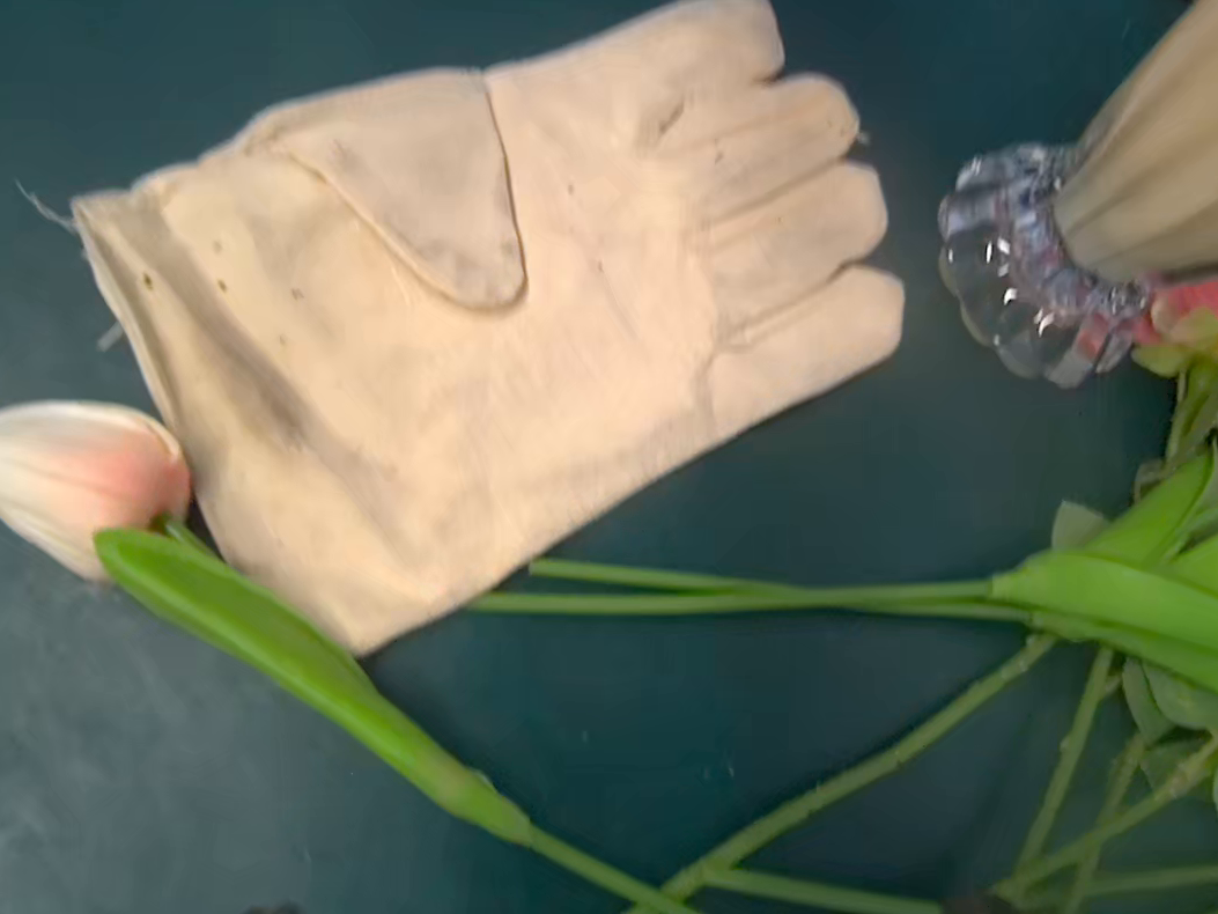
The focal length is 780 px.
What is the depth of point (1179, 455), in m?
0.302
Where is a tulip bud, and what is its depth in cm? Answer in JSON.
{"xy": [75, 465], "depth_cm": 18.4}
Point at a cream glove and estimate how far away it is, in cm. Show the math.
Location: (469, 292)
Endpoints: (415, 73), (617, 500)
Size in pixels = √((617 − 415)² + (500 − 73)²) = 472 px
Actual size ≈ 14.4 cm
Distance from the camera = focal length × actual size / size in pixels = 780 × 14.4 / 472 = 23.8 cm
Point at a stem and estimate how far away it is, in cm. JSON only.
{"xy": [862, 774], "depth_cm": 25.1}
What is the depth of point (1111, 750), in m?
0.280
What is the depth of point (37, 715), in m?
0.193
